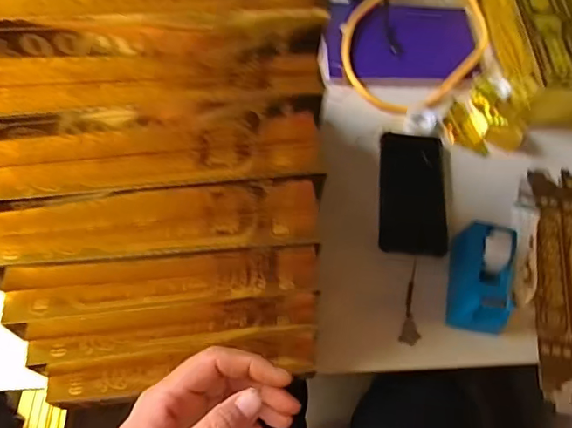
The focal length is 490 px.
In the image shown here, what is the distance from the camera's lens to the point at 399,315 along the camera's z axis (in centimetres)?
50.7

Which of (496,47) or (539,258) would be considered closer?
(539,258)

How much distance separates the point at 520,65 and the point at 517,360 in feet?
1.290

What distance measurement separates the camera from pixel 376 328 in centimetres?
49.7

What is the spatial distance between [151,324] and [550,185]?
502 millimetres

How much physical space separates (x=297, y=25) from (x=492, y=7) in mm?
596

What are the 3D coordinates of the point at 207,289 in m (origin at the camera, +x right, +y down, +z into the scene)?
(-0.060, 0.059, 0.369)

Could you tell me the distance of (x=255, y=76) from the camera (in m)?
0.306

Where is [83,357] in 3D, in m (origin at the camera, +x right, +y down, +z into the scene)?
(-0.163, 0.116, 0.385)

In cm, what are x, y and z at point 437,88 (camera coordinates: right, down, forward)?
(20.2, -16.3, 66.9)

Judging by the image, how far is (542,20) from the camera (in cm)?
67.2

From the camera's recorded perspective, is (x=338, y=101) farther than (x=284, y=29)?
Yes

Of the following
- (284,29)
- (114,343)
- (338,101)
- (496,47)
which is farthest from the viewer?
(496,47)

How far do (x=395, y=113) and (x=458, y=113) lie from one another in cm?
8.6

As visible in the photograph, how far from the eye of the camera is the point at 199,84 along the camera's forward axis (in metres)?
0.303

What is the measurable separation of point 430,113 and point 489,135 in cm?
7.9

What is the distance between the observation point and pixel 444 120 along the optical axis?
652mm

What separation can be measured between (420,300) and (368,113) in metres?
0.260

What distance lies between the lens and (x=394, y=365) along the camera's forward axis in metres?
0.475

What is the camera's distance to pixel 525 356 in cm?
49.0

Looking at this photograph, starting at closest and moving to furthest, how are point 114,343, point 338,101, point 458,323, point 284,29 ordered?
point 284,29 < point 114,343 < point 458,323 < point 338,101

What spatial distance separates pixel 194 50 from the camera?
29.3 cm
